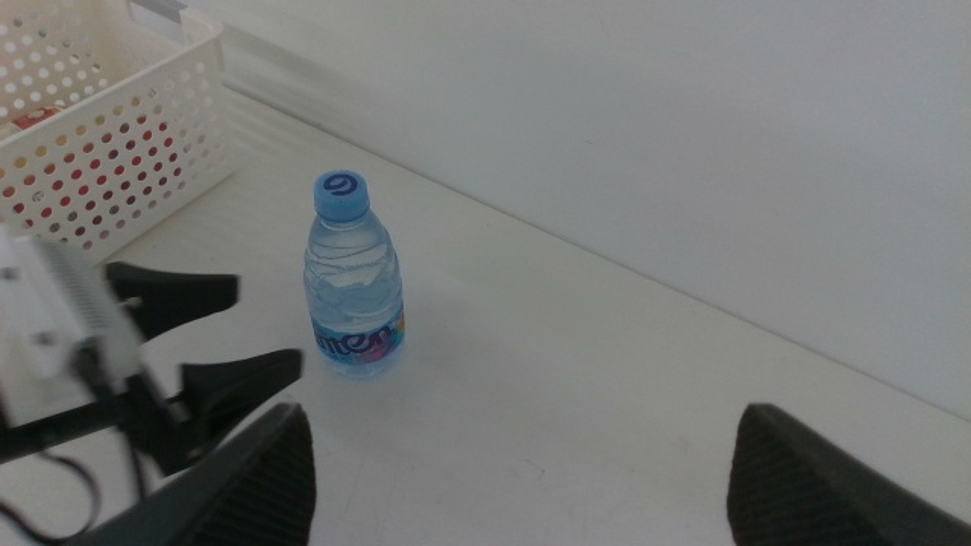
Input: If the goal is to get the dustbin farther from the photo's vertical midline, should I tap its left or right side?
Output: Right.
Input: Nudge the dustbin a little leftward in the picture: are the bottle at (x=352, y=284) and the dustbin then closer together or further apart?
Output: Further apart.
